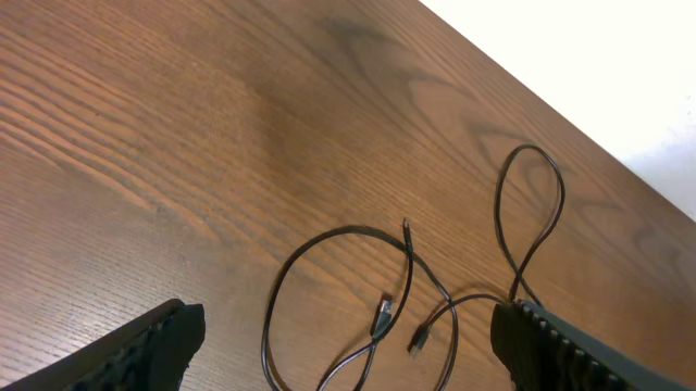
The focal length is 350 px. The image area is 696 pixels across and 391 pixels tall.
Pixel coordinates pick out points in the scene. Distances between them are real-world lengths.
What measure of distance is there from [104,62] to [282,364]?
311 mm

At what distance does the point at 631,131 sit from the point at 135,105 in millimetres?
590

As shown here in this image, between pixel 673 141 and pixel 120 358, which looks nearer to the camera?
pixel 120 358

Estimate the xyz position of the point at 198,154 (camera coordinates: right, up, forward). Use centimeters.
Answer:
(-13.8, 3.7, 32.0)

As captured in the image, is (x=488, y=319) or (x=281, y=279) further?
(x=488, y=319)

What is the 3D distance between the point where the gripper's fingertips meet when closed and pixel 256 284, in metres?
0.25

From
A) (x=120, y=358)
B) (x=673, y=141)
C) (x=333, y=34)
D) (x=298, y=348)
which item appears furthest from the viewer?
(x=673, y=141)

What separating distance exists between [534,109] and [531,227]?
16.1 cm

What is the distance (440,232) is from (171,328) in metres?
0.35

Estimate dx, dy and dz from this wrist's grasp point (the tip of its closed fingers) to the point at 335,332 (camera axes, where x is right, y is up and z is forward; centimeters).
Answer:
(-1.4, -10.3, 25.7)

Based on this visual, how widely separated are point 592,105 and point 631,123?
56 mm

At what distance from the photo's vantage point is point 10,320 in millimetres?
263

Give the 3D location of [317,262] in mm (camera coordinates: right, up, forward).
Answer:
(-34, -66, 352)

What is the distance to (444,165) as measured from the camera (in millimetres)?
416

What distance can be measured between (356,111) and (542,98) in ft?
0.92

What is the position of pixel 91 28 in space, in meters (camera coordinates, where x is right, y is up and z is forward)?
(-0.220, 0.142, 0.297)

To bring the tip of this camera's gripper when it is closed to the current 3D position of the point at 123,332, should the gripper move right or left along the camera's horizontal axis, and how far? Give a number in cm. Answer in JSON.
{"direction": "left", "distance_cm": 4.6}

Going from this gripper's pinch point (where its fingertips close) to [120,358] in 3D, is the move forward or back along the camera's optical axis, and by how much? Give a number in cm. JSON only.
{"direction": "back", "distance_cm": 2.8}

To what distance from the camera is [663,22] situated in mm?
330

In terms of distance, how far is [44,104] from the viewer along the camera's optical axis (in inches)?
11.04

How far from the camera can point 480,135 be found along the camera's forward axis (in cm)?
43.9

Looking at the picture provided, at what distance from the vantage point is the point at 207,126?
0.32m

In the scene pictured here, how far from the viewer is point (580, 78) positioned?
1.407ft

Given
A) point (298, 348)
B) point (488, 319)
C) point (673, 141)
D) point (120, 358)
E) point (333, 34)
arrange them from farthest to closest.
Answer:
point (673, 141)
point (488, 319)
point (333, 34)
point (298, 348)
point (120, 358)

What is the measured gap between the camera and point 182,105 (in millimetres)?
318

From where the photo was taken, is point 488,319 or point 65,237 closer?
point 65,237

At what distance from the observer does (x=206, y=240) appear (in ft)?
1.04
